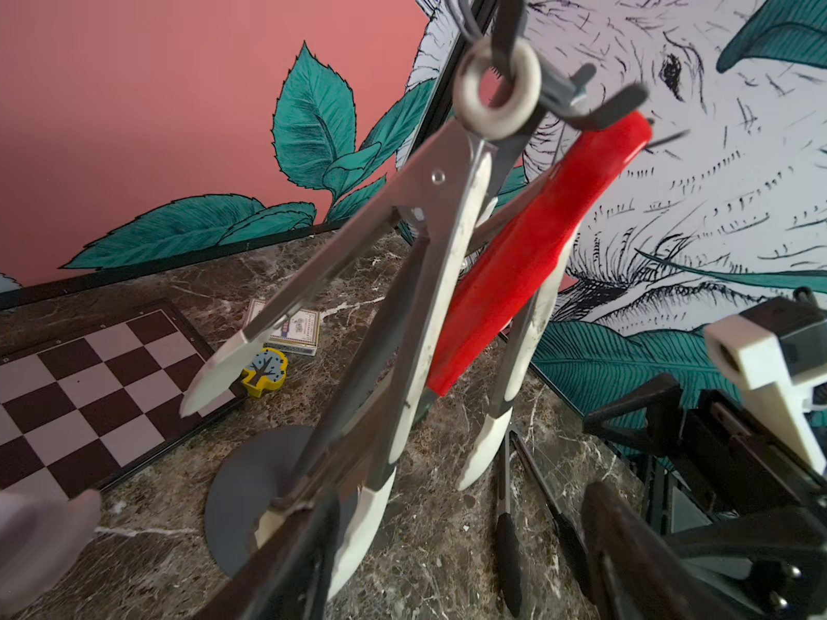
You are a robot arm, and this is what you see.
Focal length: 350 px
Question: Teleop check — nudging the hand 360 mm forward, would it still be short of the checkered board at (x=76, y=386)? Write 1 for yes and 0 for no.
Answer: 0

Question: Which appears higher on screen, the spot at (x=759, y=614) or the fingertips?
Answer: the fingertips

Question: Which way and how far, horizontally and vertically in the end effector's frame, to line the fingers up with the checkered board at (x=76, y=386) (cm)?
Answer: left: 33.4 cm, down: 11.3 cm

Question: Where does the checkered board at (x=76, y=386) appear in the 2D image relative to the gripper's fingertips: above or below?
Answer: above

